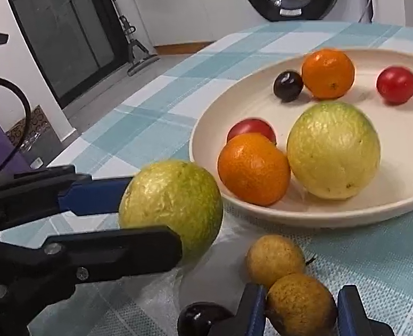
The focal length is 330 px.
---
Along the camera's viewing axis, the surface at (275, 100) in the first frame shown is 0.27 m out.
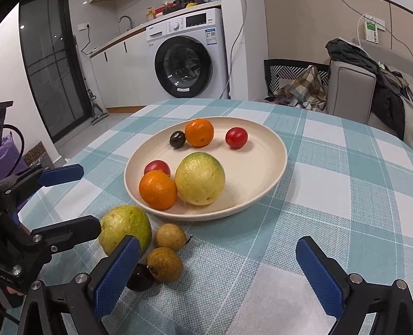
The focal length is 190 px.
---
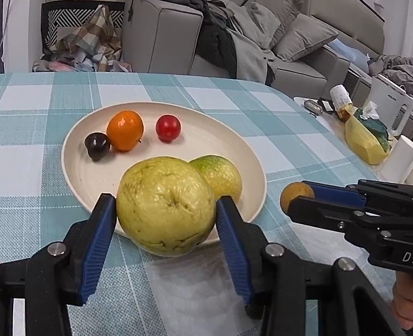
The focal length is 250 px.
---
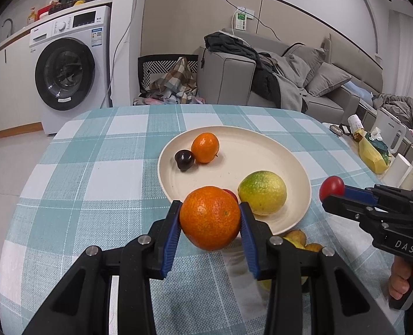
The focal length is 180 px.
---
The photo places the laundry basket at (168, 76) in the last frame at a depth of 1.32 m.
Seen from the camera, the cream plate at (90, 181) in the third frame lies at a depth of 0.21 m.
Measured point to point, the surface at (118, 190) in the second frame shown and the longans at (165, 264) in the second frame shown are 0.15 m apart.
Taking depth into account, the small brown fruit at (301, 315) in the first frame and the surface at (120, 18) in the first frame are 2.52 m apart.
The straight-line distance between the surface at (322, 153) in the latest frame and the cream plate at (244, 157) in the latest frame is 0.19 m.
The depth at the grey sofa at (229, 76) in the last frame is 0.84 m.
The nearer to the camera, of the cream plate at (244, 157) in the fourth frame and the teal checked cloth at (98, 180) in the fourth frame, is the teal checked cloth.
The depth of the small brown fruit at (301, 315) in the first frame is 0.11 m.
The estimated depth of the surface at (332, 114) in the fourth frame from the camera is 1.14 m.
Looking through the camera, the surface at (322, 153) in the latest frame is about 0.32 m away.
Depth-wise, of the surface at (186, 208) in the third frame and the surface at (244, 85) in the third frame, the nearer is the surface at (186, 208) in the third frame.
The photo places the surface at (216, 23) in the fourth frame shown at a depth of 1.17 m.
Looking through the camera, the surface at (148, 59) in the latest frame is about 1.25 m away.
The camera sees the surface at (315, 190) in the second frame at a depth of 0.19 m.
